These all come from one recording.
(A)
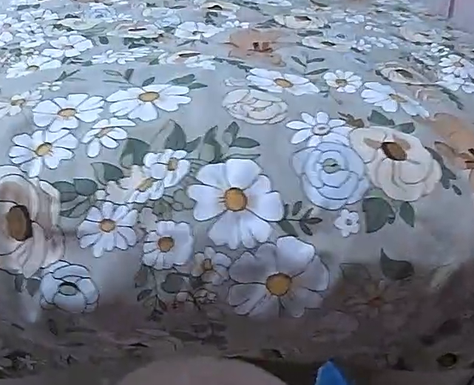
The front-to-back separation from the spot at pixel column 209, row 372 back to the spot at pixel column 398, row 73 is 8.1 cm.
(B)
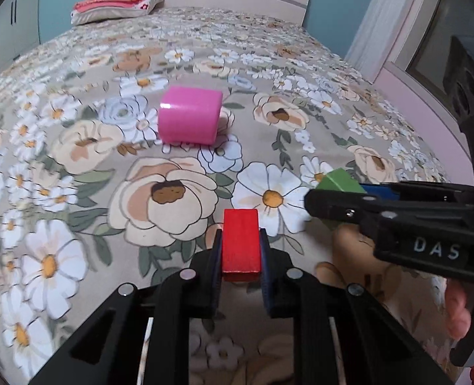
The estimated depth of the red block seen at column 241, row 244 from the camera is 10.6 cm.
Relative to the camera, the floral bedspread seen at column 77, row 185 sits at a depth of 13.7 cm.
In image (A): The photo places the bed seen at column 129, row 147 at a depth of 38.2 cm.
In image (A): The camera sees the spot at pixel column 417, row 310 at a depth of 38.9 cm.
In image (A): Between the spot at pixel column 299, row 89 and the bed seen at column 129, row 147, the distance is 20.1 cm.
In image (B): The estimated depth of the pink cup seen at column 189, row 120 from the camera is 16.5 cm.
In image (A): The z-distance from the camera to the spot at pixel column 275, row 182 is 37.3 cm.
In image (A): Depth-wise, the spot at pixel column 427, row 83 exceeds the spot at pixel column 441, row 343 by 9.4 cm.
